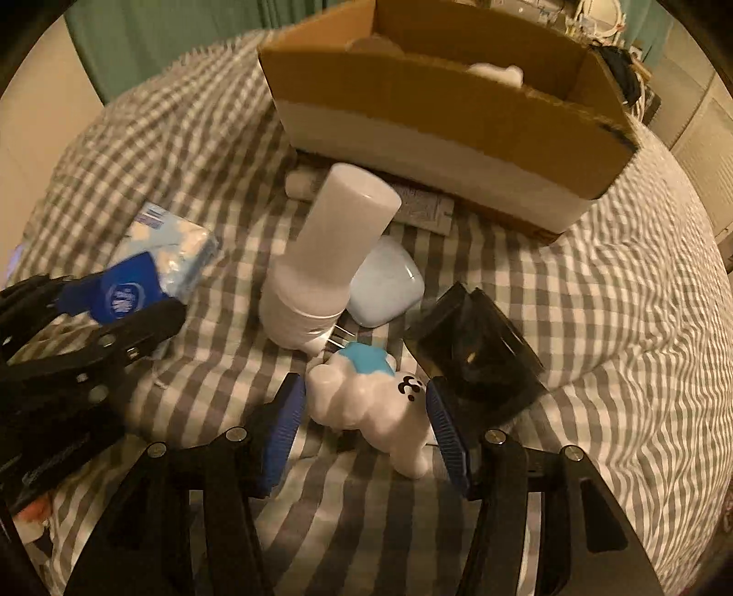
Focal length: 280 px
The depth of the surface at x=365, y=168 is 18.8 cm.
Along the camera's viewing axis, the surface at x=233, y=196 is 19.9 cm out.
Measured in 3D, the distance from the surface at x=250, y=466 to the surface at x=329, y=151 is 19.9 cm.
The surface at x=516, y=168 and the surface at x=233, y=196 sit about 20.6 cm from each other.
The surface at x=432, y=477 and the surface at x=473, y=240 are 14.9 cm apart.
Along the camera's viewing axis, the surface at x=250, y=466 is 6.4 cm out.
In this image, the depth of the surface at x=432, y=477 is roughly 11.2 cm.
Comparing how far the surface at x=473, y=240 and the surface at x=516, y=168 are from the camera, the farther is the surface at x=473, y=240.
